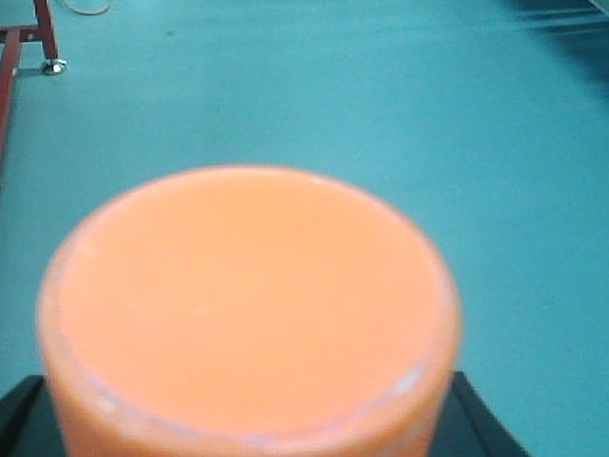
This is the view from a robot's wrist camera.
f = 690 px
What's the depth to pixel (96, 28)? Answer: 222 centimeters.
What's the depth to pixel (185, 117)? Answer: 192 centimeters.
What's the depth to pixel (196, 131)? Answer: 187 centimeters.
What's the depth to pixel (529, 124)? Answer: 200 centimeters.
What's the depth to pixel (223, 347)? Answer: 8 centimeters.
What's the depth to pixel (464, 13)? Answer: 242 centimeters.
